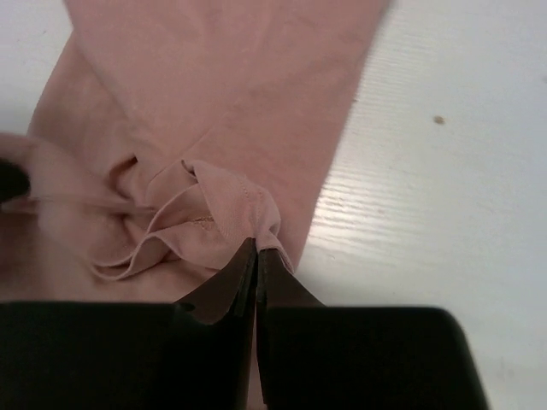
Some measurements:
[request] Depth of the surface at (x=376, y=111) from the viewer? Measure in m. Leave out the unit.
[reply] 0.216
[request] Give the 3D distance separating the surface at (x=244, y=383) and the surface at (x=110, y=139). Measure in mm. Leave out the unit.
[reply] 189
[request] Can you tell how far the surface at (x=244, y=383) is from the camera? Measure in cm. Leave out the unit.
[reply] 8.1
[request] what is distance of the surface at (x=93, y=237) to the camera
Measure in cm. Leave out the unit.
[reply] 19.0
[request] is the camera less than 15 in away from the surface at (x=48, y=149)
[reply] Yes
